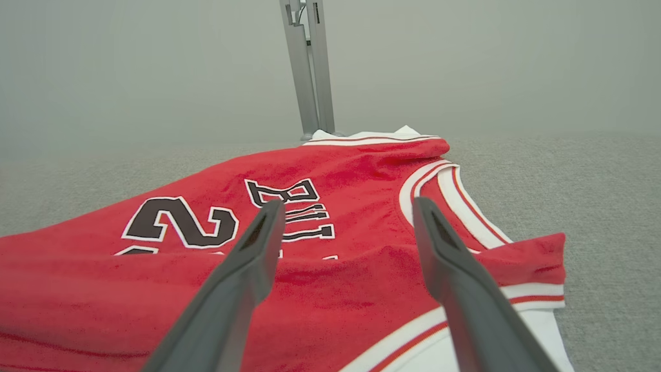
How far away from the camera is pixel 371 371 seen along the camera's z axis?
6.55 inches

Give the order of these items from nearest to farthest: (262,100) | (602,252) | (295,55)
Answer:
(602,252)
(295,55)
(262,100)

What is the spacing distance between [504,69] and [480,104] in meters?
0.078

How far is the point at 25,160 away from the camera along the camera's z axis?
18.59 inches

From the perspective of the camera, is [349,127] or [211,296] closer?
[211,296]

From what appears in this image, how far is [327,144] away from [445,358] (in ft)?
0.769

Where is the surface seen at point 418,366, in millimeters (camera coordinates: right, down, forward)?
(47, 96, 168)

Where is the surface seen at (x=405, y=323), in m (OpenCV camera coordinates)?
(0.043, 0.080, 0.184)

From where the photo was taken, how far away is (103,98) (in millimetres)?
749

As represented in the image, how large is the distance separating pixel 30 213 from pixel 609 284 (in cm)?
52.2

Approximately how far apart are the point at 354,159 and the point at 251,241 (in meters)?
0.229

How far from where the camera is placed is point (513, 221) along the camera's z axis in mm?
255

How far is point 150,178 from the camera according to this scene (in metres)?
0.368

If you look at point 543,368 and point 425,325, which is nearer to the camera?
point 543,368

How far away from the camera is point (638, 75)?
0.570m

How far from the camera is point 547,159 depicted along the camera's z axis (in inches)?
13.08

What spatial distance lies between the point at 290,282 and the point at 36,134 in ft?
3.318

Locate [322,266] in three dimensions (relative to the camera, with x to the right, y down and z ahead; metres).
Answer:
(-0.005, 0.050, 0.196)

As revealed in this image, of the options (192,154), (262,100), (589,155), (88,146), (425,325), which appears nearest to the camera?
(425,325)

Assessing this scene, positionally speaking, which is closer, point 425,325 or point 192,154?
point 425,325

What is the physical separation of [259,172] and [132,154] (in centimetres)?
24.6

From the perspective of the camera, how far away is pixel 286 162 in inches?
12.66

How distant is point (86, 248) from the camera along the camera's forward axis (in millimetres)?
229
